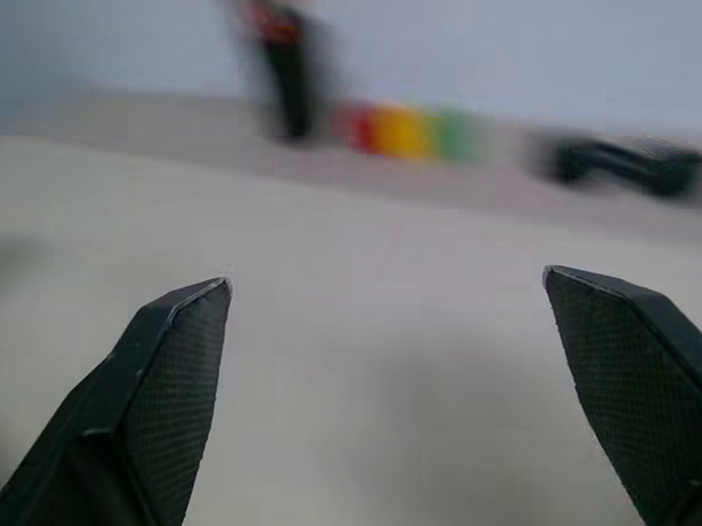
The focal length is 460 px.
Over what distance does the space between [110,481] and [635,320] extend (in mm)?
80

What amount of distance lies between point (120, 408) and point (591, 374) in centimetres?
7.9

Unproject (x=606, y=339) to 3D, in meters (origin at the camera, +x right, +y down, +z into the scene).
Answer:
(0.044, 0.013, 0.079)

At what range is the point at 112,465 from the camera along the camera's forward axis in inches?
2.24

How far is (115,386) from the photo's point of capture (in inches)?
2.38

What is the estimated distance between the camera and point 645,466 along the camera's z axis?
6.9 cm

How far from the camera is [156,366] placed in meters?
0.065

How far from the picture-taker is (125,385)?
2.38 inches

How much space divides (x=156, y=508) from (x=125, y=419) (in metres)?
0.016

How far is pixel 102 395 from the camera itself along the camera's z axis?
59 mm

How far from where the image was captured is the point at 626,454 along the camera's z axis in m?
0.074

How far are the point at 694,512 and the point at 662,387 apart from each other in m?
0.017

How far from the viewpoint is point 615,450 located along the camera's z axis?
7.6 centimetres

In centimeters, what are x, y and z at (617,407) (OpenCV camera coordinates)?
(4.4, 2.4, 7.6)

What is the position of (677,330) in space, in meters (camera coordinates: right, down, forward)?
(0.049, 0.010, 0.068)

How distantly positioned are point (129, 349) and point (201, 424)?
0.87 inches

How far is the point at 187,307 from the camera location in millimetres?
78
